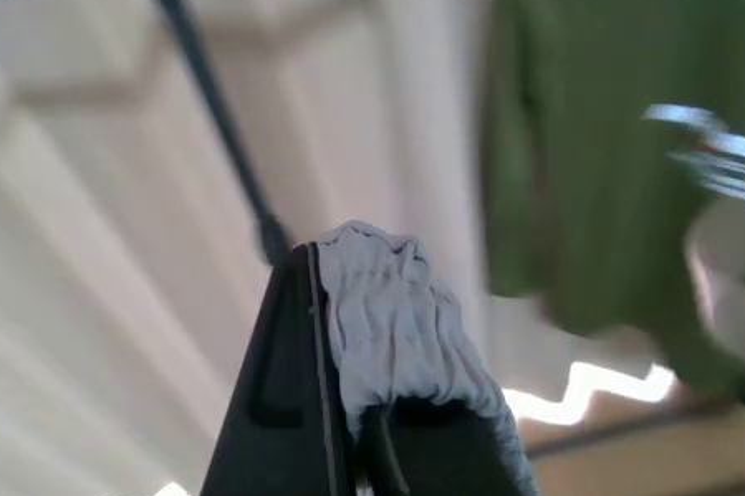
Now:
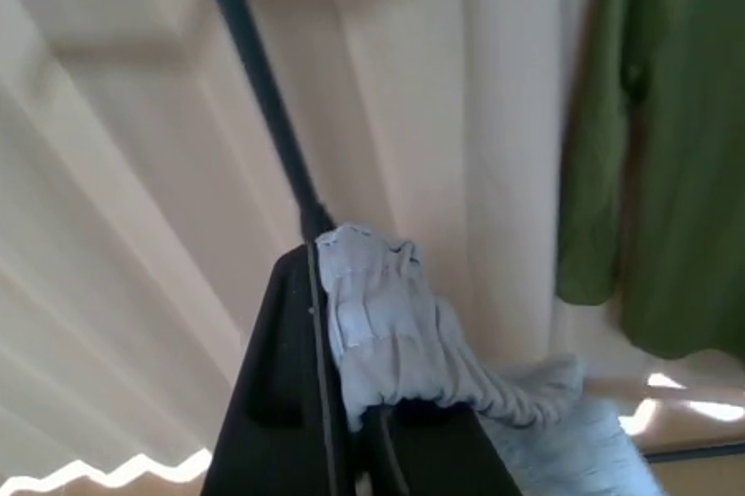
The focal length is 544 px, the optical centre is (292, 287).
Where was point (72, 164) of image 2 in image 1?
[33, 204]
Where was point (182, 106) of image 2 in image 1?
[138, 143]
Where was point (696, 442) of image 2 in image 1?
[626, 417]
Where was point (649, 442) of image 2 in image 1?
[588, 423]
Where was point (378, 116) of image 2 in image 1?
[316, 142]
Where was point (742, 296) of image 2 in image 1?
[640, 272]
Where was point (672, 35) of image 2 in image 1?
[552, 57]
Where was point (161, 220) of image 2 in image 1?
[122, 252]
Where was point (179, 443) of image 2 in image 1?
[149, 480]
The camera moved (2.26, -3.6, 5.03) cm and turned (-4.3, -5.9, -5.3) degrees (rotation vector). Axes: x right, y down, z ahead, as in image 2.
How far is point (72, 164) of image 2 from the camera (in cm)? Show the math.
In image 1: (33, 204)
Lens distortion: small
Corrected for the turn = (33, 204) rotated by (4.3, 5.9, 5.3) degrees = (105, 145)
Parallax in x = 105 - 72 = 33 px
Pixels from centre = 105 - 292 = -187 px
Depth = (focal length × move right - pixels from centre × move ahead) / parallax = (544 × 2.26 - (-187) × 5.03) / 33 = (1229.44 - (-940.61)) / 33 = 2170.05 / 33 = 65.8 cm
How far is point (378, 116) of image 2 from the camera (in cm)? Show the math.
In image 1: (316, 142)
Lens distortion: small
Corrected for the turn = (316, 142) rotated by (4.3, 5.9, 5.3) degrees = (390, 101)
Parallax in y = 101 - 116 = -15 px
Pixels from centre = 101 - 287 = -186 px
Depth = (focal length × move down - pixels from centre × move ahead) / parallax = (544 × (-3.6) - (-186) × 5.03) / (-15) = (-1958.4 - (-935.58)) / (-15) = -1022.82 / (-15) = 68.2 cm
